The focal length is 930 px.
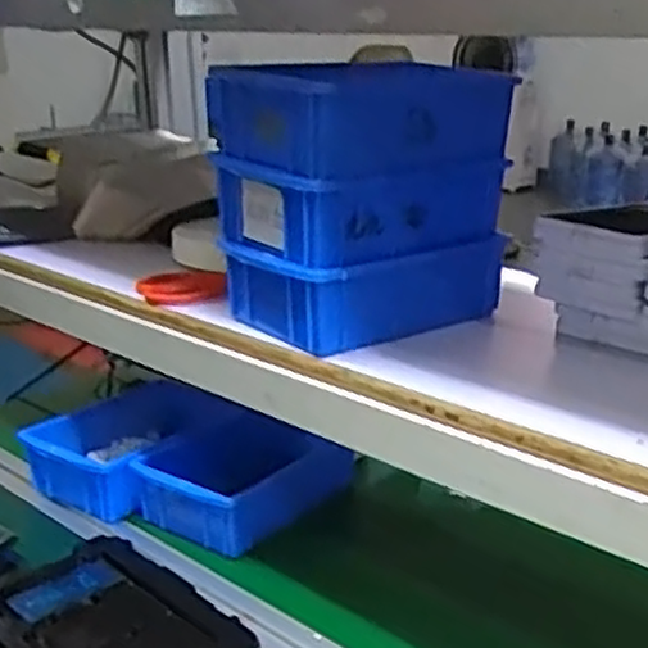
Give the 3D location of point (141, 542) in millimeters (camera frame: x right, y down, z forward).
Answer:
(-163, 197, 836)

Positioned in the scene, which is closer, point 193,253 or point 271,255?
point 271,255

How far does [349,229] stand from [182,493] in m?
0.332

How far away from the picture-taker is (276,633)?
0.700m

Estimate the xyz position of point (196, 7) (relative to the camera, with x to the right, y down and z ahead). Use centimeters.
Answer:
(-7.4, -18.6, 56.1)

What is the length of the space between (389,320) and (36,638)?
1.199 ft

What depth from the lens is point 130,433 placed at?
1004mm

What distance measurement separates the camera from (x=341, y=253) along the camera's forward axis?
0.627 meters

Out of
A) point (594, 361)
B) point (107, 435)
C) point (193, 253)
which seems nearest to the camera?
point (594, 361)

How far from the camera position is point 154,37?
44.70 inches

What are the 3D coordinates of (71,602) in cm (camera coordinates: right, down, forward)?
(-20.1, 22.2, 74.0)

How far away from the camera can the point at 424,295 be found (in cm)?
67.4

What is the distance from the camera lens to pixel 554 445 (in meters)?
0.512

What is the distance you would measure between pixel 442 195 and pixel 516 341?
125 mm

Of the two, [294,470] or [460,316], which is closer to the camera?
[460,316]

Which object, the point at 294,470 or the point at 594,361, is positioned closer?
the point at 594,361

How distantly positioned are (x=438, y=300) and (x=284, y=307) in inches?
4.63

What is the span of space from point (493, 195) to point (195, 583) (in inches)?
15.52

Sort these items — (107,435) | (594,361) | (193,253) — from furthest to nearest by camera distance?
1. (107,435)
2. (193,253)
3. (594,361)

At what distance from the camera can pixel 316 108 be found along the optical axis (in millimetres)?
586

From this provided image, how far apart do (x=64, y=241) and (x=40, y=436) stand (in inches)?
7.83

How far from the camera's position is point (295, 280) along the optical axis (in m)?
0.624

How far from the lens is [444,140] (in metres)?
0.643
